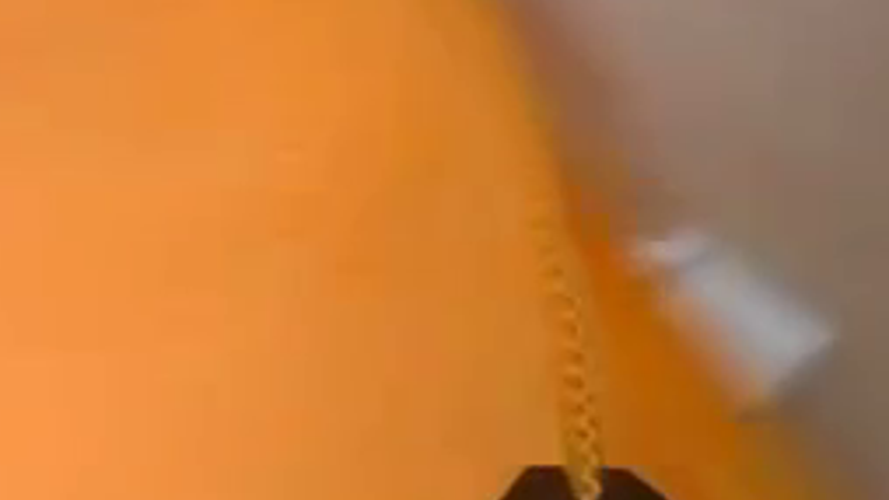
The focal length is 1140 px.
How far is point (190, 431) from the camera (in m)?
0.154
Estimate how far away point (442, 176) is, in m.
0.133
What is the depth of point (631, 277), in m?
0.126
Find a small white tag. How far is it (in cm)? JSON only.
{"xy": [726, 312], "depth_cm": 12.3}
